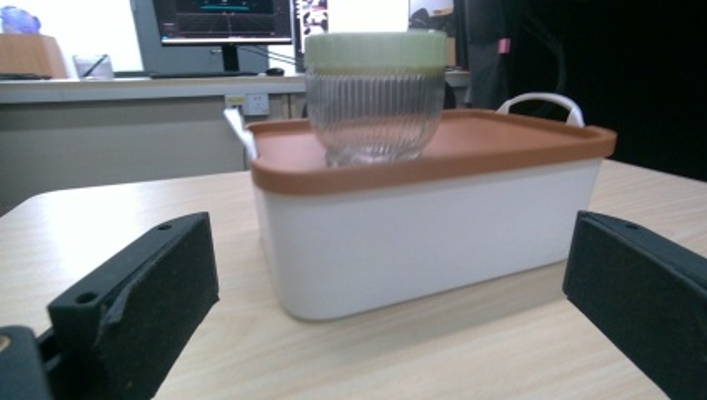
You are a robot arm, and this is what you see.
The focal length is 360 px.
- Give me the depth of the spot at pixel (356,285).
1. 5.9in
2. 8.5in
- 2
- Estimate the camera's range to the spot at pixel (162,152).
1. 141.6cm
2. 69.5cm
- 1
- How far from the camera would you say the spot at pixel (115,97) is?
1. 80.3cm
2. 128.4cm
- 2
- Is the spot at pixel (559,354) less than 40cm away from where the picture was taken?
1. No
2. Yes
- 2
